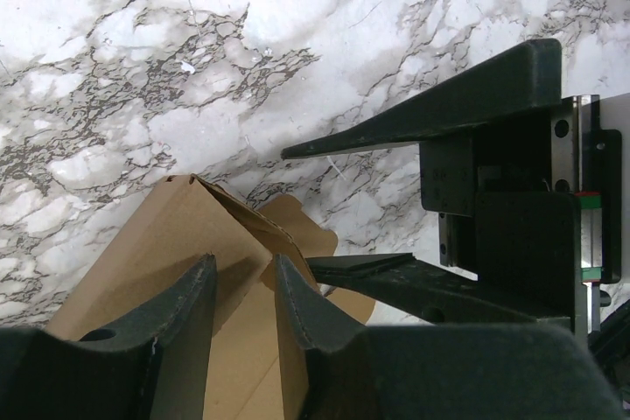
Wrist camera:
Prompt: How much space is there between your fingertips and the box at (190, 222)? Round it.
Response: About 1 in

